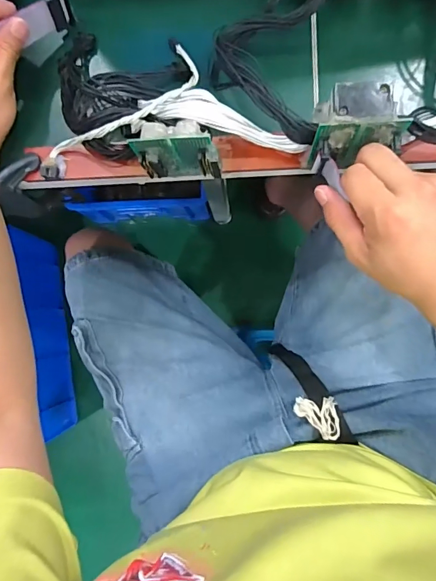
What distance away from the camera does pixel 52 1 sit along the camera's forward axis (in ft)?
1.18

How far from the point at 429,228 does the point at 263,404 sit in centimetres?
29.6

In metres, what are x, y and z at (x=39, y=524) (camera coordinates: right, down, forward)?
(-0.130, 0.170, 0.292)

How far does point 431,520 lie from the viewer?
0.28 metres

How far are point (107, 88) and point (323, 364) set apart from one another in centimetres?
38.1

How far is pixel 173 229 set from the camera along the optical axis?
1162 millimetres

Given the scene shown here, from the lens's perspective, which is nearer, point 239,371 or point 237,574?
point 237,574

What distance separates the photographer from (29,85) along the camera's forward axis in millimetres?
399

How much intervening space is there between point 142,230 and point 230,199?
0.883 ft

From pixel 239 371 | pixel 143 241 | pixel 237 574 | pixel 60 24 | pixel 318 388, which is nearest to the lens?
pixel 237 574

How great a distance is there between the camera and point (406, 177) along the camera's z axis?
0.917 ft

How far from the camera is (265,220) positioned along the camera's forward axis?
110.4cm

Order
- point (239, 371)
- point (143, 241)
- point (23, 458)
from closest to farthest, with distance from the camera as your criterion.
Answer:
point (23, 458) → point (239, 371) → point (143, 241)

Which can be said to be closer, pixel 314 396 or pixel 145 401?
pixel 314 396

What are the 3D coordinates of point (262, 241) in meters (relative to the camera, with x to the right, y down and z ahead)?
(0.121, -0.131, 1.119)

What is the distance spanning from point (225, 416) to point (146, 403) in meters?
0.10

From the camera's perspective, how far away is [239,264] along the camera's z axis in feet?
3.76

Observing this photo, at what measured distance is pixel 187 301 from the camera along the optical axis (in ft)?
2.07

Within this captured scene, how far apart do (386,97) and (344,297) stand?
313mm

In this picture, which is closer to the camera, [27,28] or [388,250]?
[388,250]

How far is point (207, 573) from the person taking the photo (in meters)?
0.27

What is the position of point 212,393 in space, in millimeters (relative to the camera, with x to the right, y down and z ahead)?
(-8, 129, 508)

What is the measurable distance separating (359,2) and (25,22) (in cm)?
30.2
